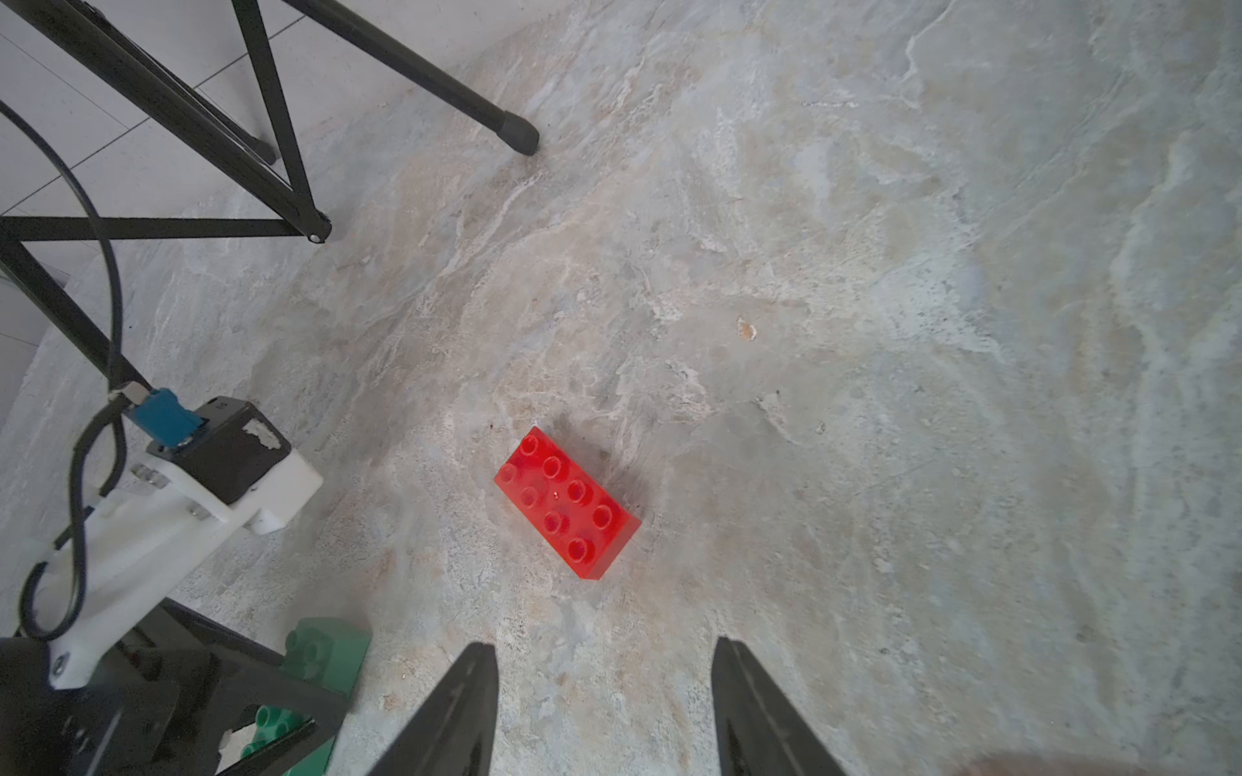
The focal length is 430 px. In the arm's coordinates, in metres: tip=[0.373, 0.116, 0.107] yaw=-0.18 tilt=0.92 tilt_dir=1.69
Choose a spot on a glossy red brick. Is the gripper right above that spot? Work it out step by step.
Glossy red brick: at (571, 510)
Where the gripper would land: (688, 637)
Offset right in the image ≈ -0.044 m
Offset up in the image ≈ 0.046 m
Image right, in the arm's axes = (cos(yaw), sin(yaw)) = (cos(-0.18), sin(-0.18)) = (0.984, -0.179)
Image up, in the arm's axes = (-sin(yaw), cos(yaw)) = (0.179, 0.984)
Move = offset right × image right + offset up × image up = -0.044 × (0.984, -0.179) + 0.046 × (0.179, 0.984) = (-0.035, 0.053) m
Goal = tip + move = (0.373, 0.116) + (-0.035, 0.053) = (0.338, 0.169) m
Distance to move = √((-0.035)² + 0.053²) = 0.064 m
Lined up (within 0.02 m)? 0.064 ≥ 0.02, so no
